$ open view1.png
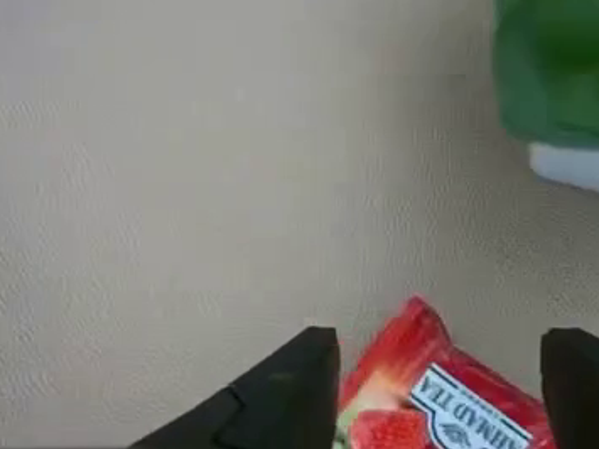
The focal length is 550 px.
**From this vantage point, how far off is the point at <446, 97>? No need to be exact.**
17 cm.

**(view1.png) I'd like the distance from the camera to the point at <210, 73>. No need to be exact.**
18 cm.

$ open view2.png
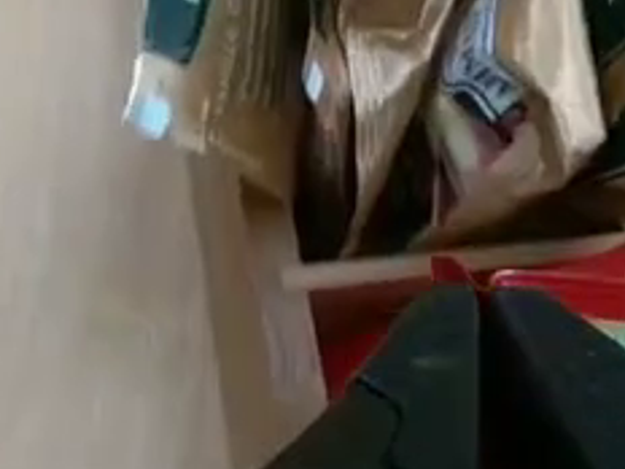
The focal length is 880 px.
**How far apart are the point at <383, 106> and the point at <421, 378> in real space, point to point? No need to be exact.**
7 cm.

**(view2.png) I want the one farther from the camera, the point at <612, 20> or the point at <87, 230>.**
The point at <87, 230>.

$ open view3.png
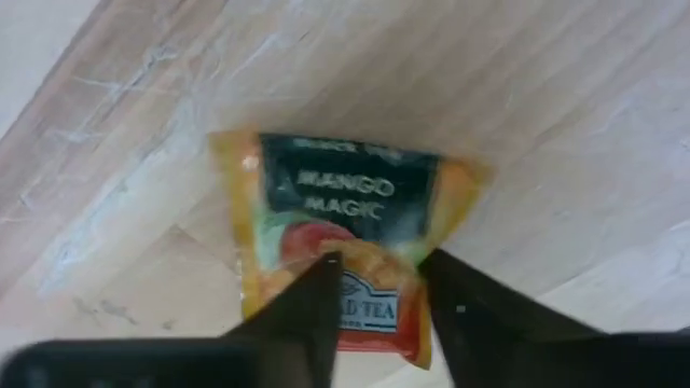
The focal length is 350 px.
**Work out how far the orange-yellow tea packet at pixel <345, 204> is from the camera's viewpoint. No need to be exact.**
8 cm.

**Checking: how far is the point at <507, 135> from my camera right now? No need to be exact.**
8 cm.

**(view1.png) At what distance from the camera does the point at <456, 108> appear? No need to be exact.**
17 cm.

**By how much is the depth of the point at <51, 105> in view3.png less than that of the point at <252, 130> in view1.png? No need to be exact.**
10 cm.

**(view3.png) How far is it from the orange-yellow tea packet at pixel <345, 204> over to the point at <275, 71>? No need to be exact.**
3 cm.

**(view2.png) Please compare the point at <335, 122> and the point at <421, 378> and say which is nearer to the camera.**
The point at <421, 378>.

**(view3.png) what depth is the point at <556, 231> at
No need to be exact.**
9 cm.

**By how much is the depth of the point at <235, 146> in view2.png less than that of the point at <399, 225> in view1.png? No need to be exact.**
3 cm.

